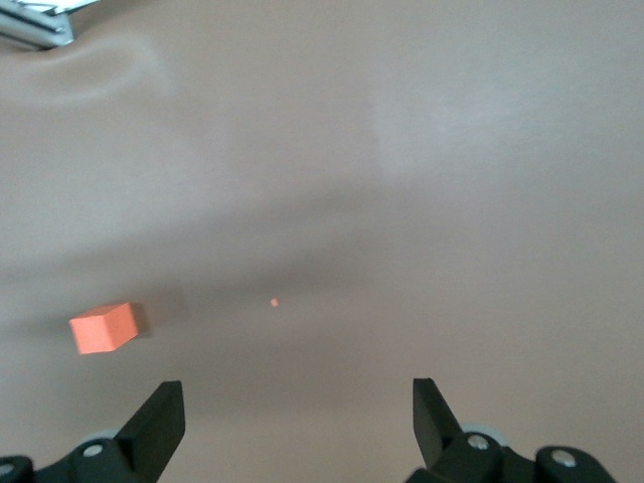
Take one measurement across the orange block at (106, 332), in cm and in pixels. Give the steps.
True span ≈ 7.6 cm
Edge pixels: (98, 307), (112, 351)
Span in the image = √((112 − 98)² + (351 − 307)²) = 46 px
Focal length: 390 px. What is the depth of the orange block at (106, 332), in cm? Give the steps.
Distance = focal length × true span / span in the image = 390 × 7.6 / 46 = 64.4 cm
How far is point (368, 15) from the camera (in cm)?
49.9
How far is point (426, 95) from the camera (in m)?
0.507
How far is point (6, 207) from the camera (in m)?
0.672
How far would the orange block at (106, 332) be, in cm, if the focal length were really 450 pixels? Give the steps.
Distance = focal length × true span / span in the image = 450 × 7.6 / 46 = 74.3 cm
